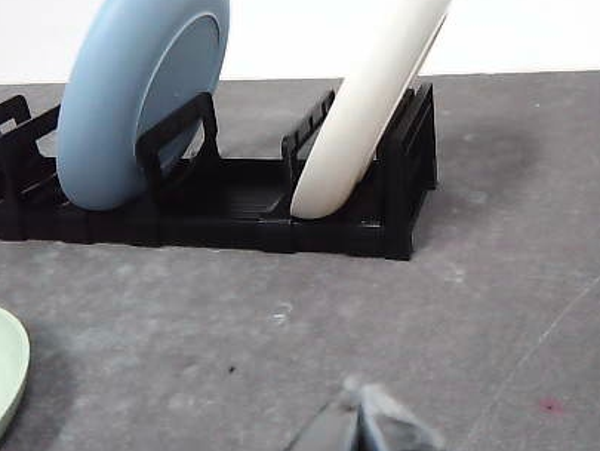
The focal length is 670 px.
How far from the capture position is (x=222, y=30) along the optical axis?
509 millimetres

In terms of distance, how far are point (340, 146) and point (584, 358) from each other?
17.0 cm

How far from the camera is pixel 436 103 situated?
0.68 metres

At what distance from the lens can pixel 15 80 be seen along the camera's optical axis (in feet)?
3.10

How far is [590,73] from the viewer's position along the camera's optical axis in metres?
0.69

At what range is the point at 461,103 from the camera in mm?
665

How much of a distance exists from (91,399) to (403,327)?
0.16 meters

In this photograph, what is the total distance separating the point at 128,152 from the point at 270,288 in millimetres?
127

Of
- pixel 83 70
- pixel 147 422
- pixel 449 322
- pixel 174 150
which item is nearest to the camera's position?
pixel 147 422

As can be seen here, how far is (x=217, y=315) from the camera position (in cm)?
39.2

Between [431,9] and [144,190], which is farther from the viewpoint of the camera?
[144,190]

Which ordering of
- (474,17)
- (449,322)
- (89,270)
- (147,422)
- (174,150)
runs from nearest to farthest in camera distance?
(147,422) → (449,322) → (89,270) → (174,150) → (474,17)

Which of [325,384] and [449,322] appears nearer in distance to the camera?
[325,384]

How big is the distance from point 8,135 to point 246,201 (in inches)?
6.67

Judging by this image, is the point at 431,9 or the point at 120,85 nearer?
the point at 431,9

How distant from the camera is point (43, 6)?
0.88 meters

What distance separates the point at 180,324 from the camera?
0.39 meters

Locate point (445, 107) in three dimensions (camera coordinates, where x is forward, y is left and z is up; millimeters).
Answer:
(662, -144, 117)

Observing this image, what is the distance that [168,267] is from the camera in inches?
17.66

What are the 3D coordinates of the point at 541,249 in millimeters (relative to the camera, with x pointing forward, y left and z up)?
(406, -150, -15)

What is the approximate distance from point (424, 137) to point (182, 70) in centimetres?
17.1

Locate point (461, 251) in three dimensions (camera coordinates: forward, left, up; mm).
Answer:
(420, -103, -16)

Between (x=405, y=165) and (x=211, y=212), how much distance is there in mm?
169
